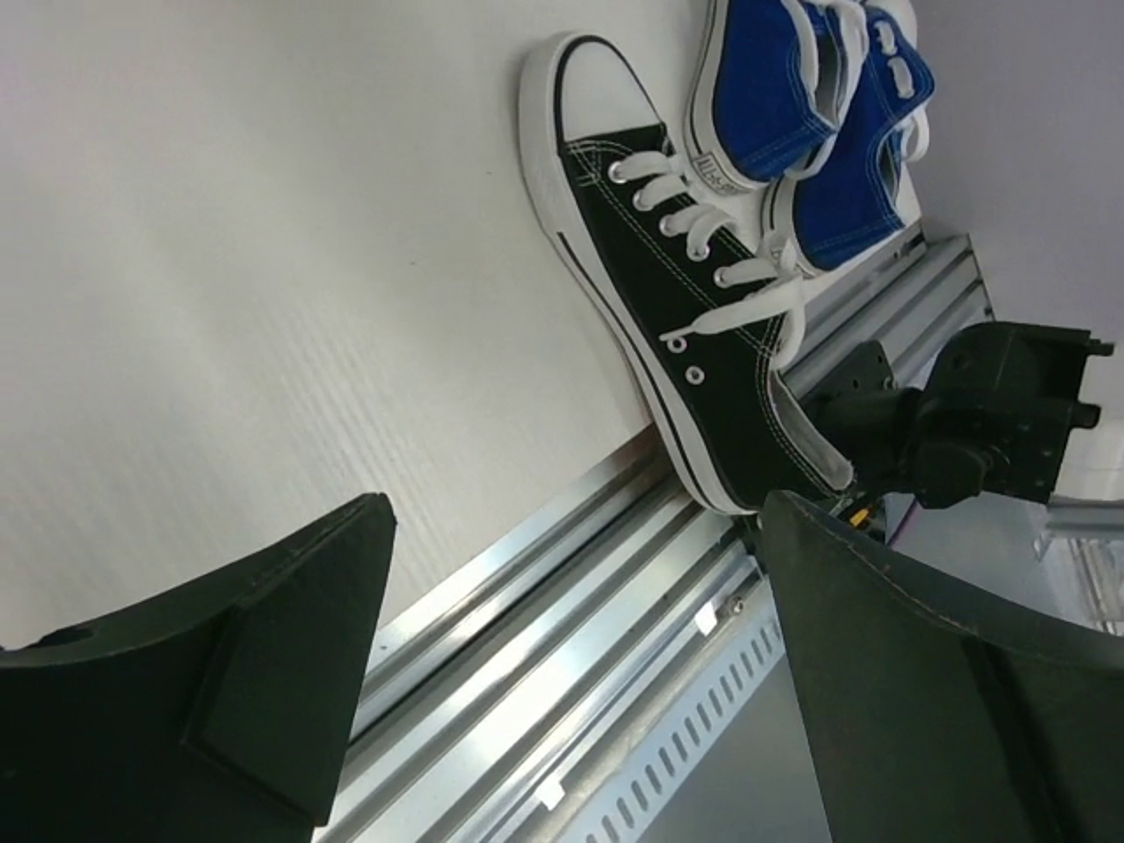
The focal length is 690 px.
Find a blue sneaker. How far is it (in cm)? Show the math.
Location: (782, 60)
Endpoints: (692, 97), (852, 97)
Apparent size = 852 - 692 = 160 px
Real size ≈ 8.9 cm
Distance from the camera = focal length · real size / apparent size = 690 · 8.9 / 160 = 38.4 cm
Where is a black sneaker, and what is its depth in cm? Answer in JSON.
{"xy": [705, 315], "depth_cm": 30.5}
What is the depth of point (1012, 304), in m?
0.627
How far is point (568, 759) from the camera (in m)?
0.319
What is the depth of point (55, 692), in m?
0.055
